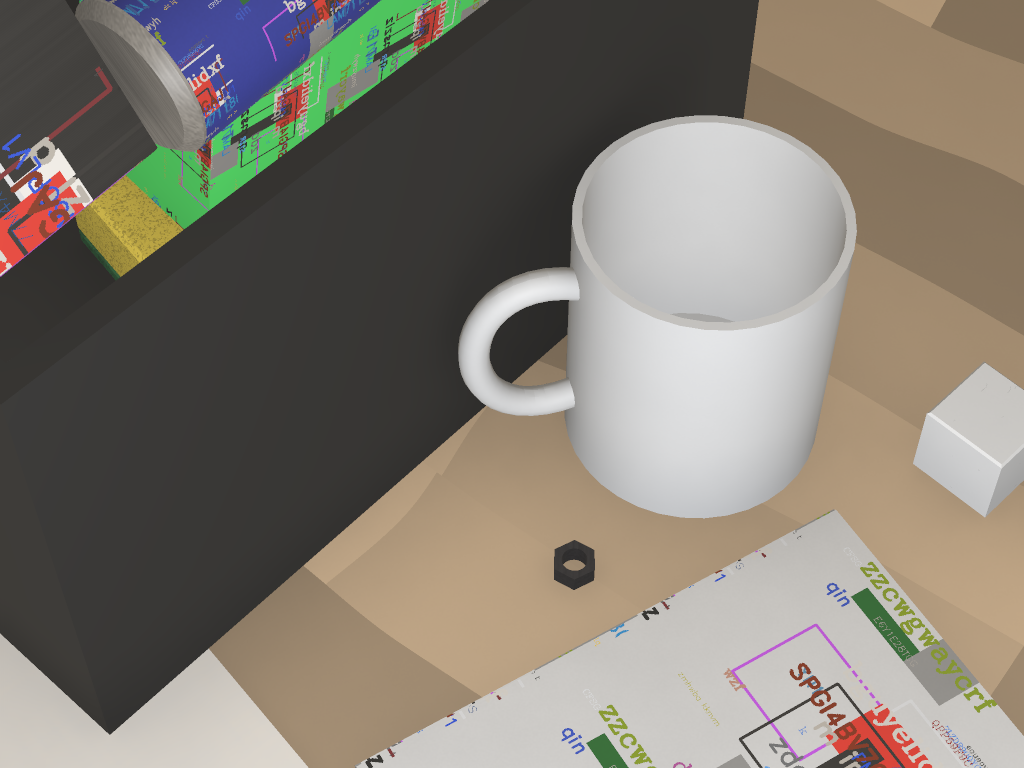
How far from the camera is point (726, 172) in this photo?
2.194 feet

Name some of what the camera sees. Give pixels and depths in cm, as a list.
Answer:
- nut [574, 553]: 67.0 cm

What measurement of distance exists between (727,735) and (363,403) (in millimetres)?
148

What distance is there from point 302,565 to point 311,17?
175 millimetres

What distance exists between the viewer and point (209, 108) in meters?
0.591

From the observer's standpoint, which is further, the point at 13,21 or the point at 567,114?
the point at 567,114

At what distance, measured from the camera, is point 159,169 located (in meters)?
0.687

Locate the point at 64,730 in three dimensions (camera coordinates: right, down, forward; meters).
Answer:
(-0.135, 0.105, 0.633)

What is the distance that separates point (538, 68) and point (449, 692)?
0.631 ft

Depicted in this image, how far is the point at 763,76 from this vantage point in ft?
2.632

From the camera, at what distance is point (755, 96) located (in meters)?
0.796

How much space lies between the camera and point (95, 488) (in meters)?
0.548

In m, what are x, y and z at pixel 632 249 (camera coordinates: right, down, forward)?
(0.040, -0.044, 0.692)

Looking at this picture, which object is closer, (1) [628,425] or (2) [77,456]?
(2) [77,456]

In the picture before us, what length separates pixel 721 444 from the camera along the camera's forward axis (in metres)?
0.649

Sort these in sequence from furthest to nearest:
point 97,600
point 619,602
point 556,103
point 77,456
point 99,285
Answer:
point 99,285 > point 619,602 > point 556,103 > point 97,600 > point 77,456

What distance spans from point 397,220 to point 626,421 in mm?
109

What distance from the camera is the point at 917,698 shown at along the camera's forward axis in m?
0.628
